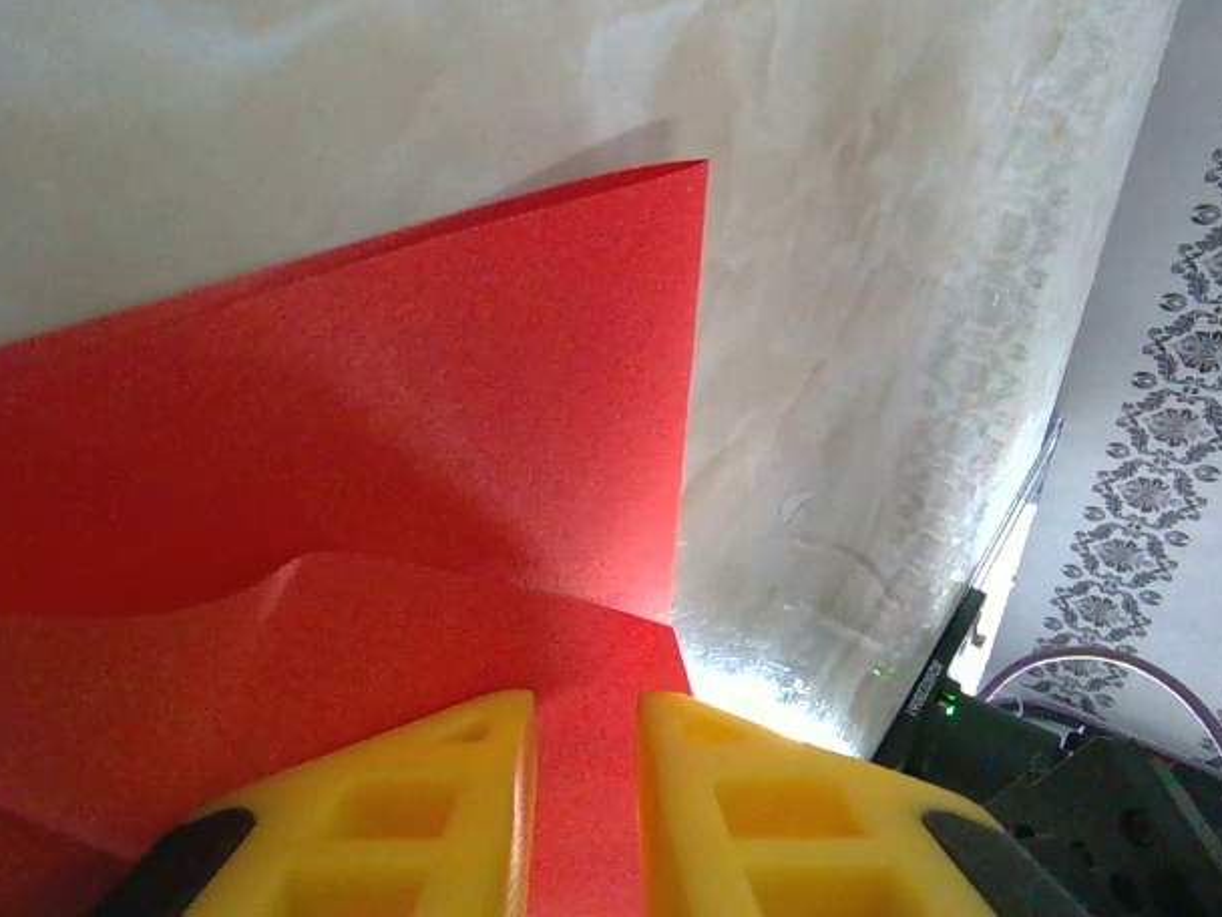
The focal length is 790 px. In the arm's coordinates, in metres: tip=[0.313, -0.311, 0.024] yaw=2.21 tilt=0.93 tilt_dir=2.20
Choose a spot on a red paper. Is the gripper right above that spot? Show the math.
Red paper: pixel (451, 395)
Where the gripper would land: (560, 715)
Error right in the image: about -0.009 m
Error up in the image: about 0.044 m
Image right, in the arm's axes = (cos(yaw), sin(yaw)) = (cos(2.21), sin(2.21)) = (-0.597, 0.803)
Image up, in the arm's axes = (-sin(yaw), cos(yaw)) = (-0.803, -0.597)
Move = error right * image right + error up * image up = -0.009 * (-0.597, 0.803) + 0.044 * (-0.803, -0.597) = (-0.030, -0.033) m
New position = tip + move = (0.313, -0.311) + (-0.030, -0.033) = (0.283, -0.344) m
Distance to move = sqrt((-0.030)^2 + (-0.033)^2) = 0.045 m
Lined up (within 0.02 m)? 0.045 >= 0.02, so no
